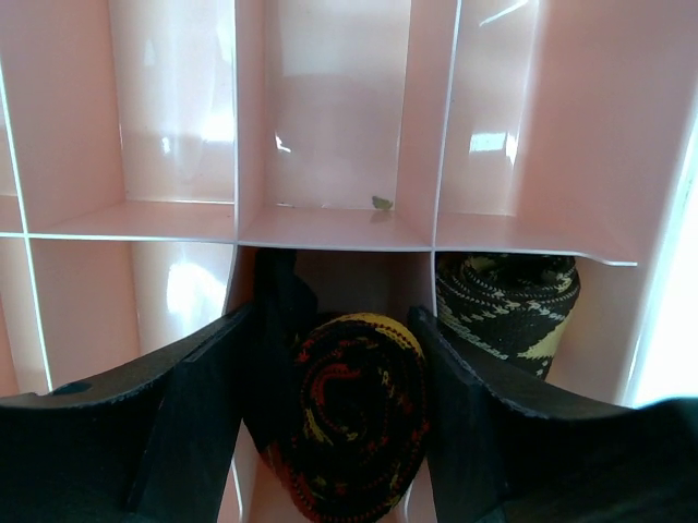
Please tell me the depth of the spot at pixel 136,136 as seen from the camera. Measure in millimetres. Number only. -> 175
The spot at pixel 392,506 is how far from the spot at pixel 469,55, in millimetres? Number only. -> 167
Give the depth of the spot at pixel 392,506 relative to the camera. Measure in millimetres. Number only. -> 114
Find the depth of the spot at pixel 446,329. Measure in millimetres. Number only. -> 119
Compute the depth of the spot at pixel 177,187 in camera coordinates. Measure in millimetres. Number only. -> 182
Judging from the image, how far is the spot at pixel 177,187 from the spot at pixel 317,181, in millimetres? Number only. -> 60
